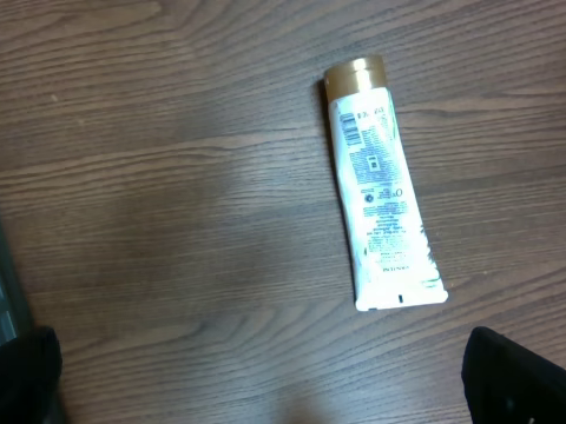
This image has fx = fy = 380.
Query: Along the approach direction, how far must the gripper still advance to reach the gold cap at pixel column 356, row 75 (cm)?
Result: 23.9 centimetres
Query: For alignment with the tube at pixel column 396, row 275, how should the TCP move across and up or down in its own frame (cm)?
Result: 11.9 centimetres right, then 11.5 centimetres down
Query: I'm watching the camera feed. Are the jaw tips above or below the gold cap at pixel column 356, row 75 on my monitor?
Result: below
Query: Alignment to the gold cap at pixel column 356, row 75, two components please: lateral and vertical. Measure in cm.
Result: 7.8 centimetres right, then 3.8 centimetres up
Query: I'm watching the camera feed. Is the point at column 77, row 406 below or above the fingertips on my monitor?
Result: below
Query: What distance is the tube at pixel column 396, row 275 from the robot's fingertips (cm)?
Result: 25.5 centimetres
